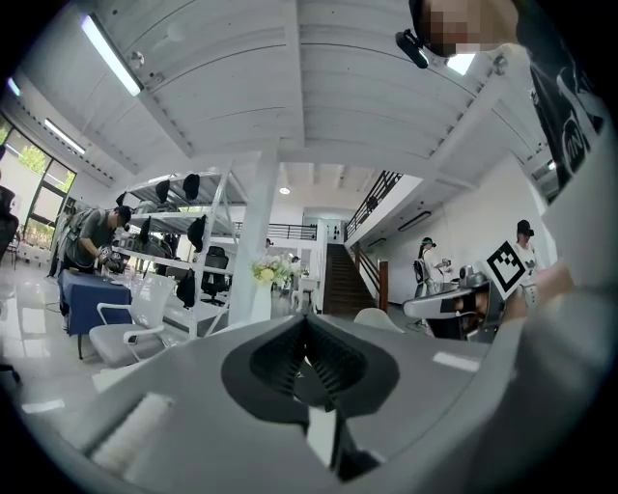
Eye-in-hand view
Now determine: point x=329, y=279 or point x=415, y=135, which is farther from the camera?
Point x=329, y=279 is deeper.
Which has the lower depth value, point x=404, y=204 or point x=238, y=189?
Should be point x=238, y=189.
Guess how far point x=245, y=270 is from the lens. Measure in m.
Looks like 1.30 meters.
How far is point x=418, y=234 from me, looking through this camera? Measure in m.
Approximately 3.61 meters.
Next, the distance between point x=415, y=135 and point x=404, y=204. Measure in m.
About 1.52 meters apart.
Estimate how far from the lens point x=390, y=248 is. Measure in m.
4.98 meters.
